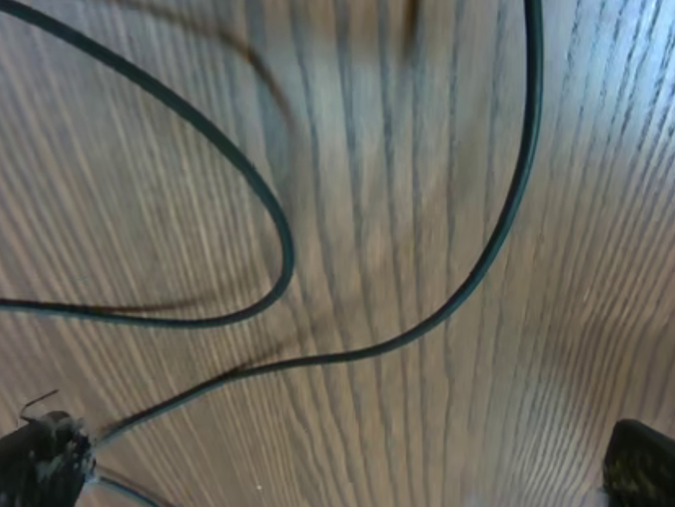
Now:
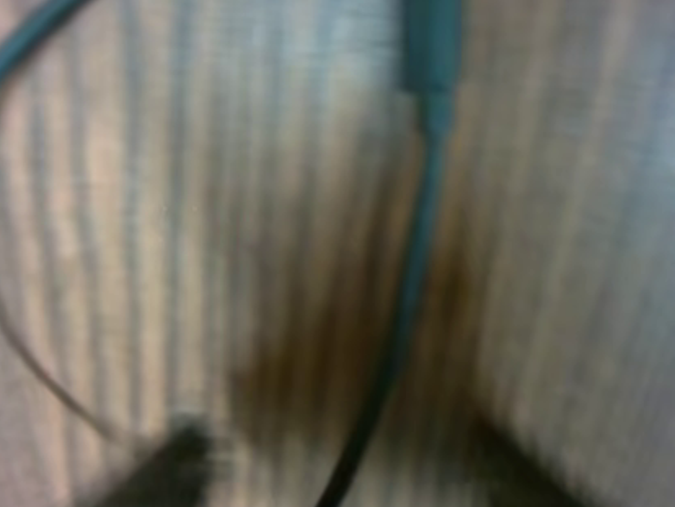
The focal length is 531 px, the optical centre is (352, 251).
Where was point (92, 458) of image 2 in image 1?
out of view
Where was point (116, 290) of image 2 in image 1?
out of view
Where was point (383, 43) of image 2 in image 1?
out of view
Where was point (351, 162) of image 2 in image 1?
out of view
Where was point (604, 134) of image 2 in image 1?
out of view
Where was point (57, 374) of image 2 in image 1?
out of view
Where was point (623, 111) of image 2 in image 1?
out of view
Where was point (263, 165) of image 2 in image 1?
out of view
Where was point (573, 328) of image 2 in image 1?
[24, 55]
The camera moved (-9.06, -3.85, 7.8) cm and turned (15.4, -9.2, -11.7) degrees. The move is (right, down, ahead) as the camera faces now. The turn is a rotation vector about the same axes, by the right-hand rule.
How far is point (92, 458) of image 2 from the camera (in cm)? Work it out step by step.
In image 1: out of view, so can't triangulate
Depth ≈ 12.3 cm
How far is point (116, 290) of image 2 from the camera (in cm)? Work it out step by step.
In image 1: out of view, so can't triangulate
Depth ≈ 10.3 cm
